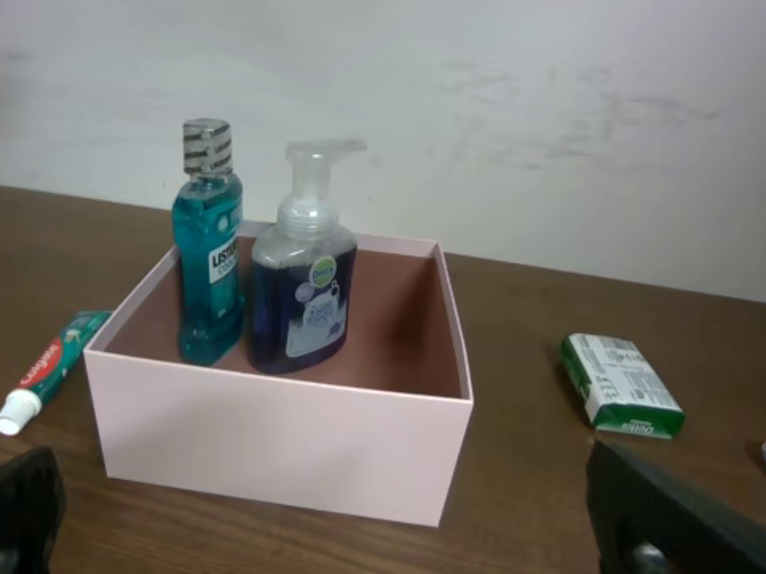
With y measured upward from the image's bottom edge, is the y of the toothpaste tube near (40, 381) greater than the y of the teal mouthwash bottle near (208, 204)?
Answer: no
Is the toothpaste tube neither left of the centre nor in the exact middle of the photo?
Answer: no
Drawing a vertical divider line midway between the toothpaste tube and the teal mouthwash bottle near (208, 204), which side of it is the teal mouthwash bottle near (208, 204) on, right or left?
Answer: right
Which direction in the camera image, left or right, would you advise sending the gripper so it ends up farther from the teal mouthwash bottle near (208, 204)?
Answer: right
